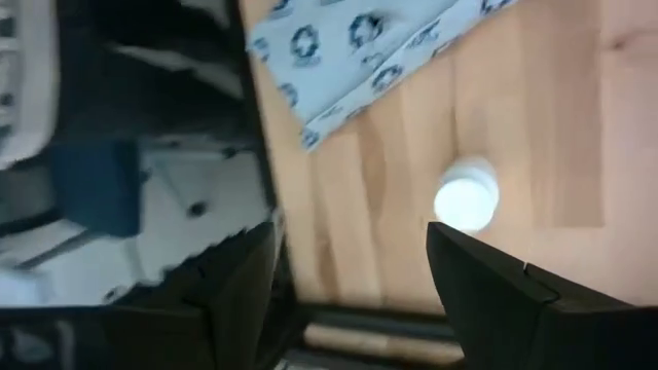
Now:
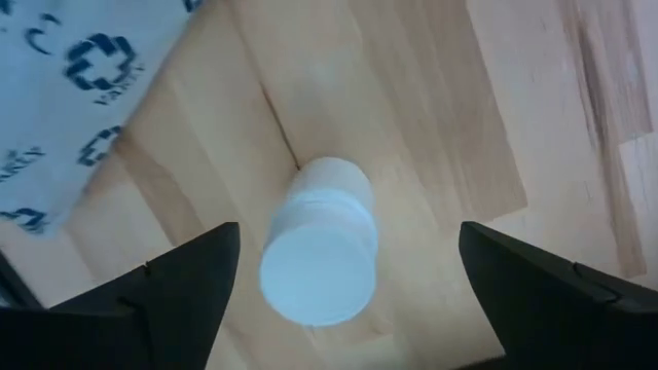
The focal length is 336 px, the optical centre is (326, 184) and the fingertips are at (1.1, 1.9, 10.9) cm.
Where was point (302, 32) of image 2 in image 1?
[489, 82]
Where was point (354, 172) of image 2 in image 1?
[491, 168]
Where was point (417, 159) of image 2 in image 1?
[533, 173]
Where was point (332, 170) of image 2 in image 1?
[480, 162]
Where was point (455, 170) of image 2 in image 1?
[558, 186]
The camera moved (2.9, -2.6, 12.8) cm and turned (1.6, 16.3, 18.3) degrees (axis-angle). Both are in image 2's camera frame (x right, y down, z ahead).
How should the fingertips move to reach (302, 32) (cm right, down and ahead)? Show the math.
Same point in image 1: (489, 82)
Lens distortion: small
With the camera's turn undone = (489, 82) rotated by (-1.6, -16.3, -18.3) degrees = (349, 72)
Shift in x = 349 - 302 = 47 px
Pixels from centre = 349 - 326 = 23 px
Depth = (focal length * move right - pixels from centre * move ahead) / shift = (336 * 2.9 - 23 * 12.8) / 47 = (974.4 - 294.4) / 47 = 680 / 47 = 14.5 cm
Right of the camera = (x - centre x) * depth / focal length = (302 - 326) * 14.5 / 336 = -1.0 cm
Down from the camera = (y - centre y) * depth / focal length = (32 - 184) * 14.5 / 336 = -6.6 cm
Offset = (right, down, depth) - fingertips = (-1.0, -6.6, 14.5) - (1.1, 1.9, 10.9) = (-2.1, -8.5, 3.6) cm
Would the fingertips close on that exact spot? no
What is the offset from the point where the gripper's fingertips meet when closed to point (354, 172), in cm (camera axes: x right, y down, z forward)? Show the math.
Same point in image 1: (491, 168)
Lens distortion: small
With the camera's turn undone = (491, 168) rotated by (-1.6, -16.3, -18.3) degrees = (375, 146)
Shift in y = 146 - 172 = -26 px
Pixels from centre = 146 - 184 = -38 px
Depth = (focal length * move down - pixels from centre * move ahead) / shift = (336 * (-2.6) - (-38) * 12.8) / (-26) = (-873.6 - (-486.4)) / (-26) = -387.2 / (-26) = 14.9 cm
Right of the camera = (x - centre x) * depth / focal length = (354 - 326) * 14.9 / 336 = 1.2 cm
Down from the camera = (y - centre y) * depth / focal length = (172 - 184) * 14.9 / 336 = -0.5 cm
Offset = (right, down, depth) - fingertips = (1.2, -0.5, 14.9) - (1.1, 1.9, 10.9) = (0.1, -2.4, 4.0) cm
Would the fingertips close on that exact spot? no
